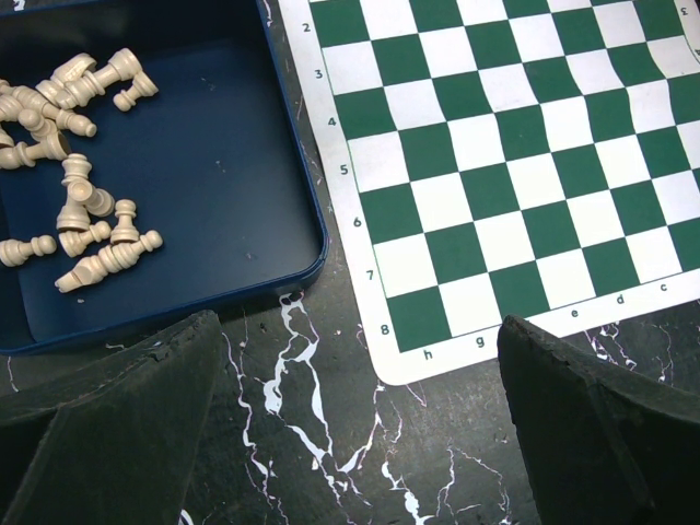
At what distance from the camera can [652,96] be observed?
361mm

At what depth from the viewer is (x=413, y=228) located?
32.4cm

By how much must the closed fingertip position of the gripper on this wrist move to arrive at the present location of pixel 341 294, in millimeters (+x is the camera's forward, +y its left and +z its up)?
(163, 8, -2)

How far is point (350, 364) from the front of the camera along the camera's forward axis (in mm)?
305

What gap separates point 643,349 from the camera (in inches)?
12.88

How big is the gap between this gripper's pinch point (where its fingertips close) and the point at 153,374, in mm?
65

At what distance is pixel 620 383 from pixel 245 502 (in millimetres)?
261

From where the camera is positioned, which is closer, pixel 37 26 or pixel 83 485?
pixel 83 485

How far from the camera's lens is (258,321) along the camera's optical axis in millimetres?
304

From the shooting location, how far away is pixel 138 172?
312 mm

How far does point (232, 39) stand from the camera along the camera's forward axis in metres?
0.331

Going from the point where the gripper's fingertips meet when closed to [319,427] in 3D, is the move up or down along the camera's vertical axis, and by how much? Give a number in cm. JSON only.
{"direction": "down", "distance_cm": 8.5}

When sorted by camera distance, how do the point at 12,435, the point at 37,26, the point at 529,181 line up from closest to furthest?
the point at 12,435
the point at 37,26
the point at 529,181

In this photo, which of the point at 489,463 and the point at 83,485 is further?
the point at 489,463

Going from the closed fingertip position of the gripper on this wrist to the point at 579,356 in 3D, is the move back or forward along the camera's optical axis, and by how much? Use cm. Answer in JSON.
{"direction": "back", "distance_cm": 4.6}

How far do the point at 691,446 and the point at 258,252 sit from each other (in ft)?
0.899

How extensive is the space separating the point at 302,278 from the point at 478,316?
0.123 metres

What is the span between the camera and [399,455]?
29.9cm

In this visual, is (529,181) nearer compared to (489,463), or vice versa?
(489,463)

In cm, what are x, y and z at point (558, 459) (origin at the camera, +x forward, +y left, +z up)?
(10.0, -4.5, -4.3)

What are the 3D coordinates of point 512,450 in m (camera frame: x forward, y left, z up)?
(0.307, -0.108, -0.124)

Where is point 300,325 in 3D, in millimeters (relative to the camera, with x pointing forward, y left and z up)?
(306, 32, -41)

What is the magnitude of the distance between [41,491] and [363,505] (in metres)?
0.260

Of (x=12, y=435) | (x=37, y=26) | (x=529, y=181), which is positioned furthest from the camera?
(x=529, y=181)

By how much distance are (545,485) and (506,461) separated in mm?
220

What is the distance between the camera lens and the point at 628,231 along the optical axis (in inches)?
13.40

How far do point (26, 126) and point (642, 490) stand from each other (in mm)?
349
